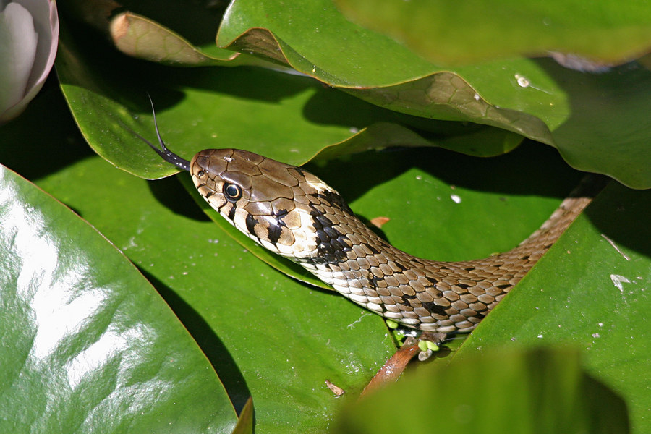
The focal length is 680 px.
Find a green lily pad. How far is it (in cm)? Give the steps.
Position in the image: (230, 112)
Opposite edges: (64, 90), (516, 141)
Apparent size = sqrt((516 - 64)^2 + (141 - 90)^2) = 455 px
Physical size ≈ 10.5 cm
Distance = focal length * physical size / apparent size = 680 * 10.5 / 455 = 15.7 cm
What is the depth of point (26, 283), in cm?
11.9
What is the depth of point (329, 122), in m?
0.160
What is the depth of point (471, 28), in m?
0.081
